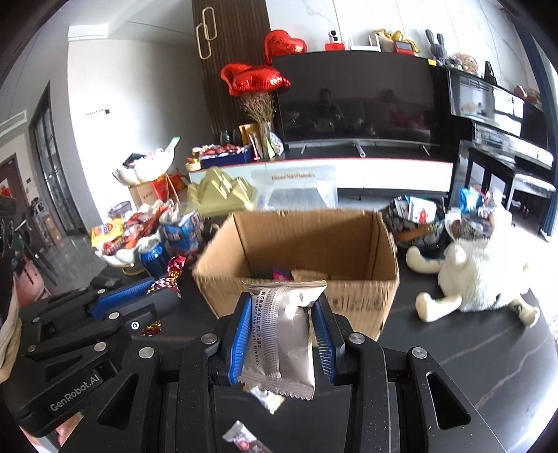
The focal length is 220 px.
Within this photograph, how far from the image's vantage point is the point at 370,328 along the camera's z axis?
9.31 inches

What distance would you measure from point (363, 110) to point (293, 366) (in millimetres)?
1668

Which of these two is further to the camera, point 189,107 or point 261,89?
point 189,107

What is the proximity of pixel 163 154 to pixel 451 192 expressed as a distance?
1678mm

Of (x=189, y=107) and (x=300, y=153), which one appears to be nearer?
(x=300, y=153)

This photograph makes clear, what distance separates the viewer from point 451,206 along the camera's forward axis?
1273mm

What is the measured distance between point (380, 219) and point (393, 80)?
152.2cm

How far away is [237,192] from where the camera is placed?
517mm

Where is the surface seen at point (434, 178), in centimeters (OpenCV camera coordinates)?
(104.4, -42.0, 116.2)

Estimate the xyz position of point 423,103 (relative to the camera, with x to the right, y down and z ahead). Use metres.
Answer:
(1.063, -1.023, 1.109)

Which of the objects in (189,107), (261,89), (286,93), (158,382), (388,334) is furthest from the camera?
(189,107)

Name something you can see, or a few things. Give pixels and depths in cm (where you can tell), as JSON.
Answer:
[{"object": "candy", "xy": [174, 268], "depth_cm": 14.2}, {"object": "white plush toy", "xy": [478, 268]}, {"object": "open cardboard box", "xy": [300, 244], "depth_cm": 36.5}, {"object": "silver snack packet", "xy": [281, 335], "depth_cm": 9.9}]

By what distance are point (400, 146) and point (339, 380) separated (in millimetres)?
1751

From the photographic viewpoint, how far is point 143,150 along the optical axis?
6.904 ft

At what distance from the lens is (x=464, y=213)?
39.1 centimetres

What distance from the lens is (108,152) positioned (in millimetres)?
1608

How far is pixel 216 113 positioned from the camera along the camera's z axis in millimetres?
1592

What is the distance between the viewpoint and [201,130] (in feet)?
10.378
